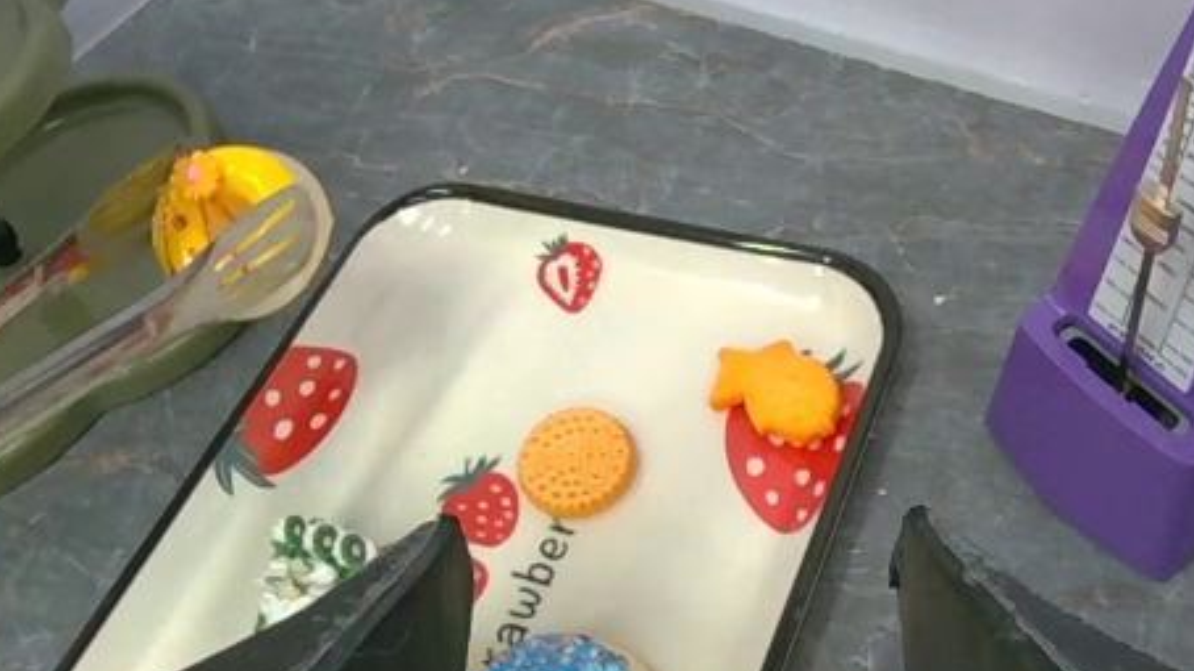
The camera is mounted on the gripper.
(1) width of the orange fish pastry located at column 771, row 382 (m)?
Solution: 0.038 m.
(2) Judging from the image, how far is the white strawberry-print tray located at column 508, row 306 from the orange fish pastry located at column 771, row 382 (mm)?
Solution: 138 mm.
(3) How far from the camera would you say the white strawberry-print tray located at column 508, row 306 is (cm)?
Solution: 51.8 cm.
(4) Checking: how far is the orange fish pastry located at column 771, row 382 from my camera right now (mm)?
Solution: 451 mm.
